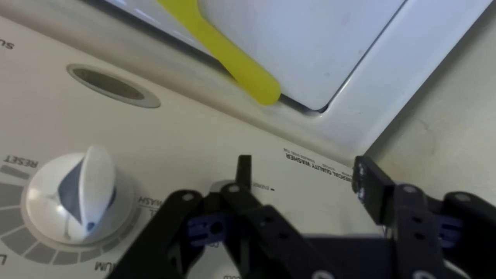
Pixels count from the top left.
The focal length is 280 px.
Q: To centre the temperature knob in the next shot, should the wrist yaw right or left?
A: left
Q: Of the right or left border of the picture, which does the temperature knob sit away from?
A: right
